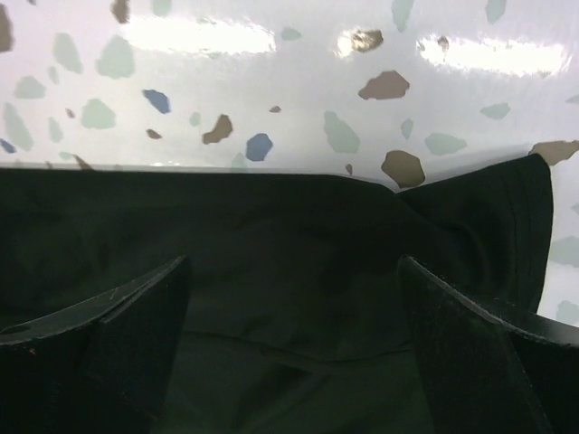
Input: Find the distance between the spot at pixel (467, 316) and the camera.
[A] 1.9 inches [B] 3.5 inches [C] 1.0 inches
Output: [B] 3.5 inches
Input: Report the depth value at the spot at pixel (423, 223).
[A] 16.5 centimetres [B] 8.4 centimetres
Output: [A] 16.5 centimetres
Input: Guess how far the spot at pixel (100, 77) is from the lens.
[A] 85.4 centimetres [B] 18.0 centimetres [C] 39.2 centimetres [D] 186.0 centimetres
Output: [B] 18.0 centimetres
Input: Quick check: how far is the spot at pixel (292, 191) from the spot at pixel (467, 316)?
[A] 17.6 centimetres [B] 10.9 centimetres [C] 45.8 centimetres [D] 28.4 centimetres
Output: [B] 10.9 centimetres
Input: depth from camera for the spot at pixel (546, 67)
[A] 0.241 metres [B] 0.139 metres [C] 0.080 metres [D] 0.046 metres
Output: [B] 0.139 metres
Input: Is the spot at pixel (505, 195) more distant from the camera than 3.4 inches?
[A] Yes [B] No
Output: [A] Yes
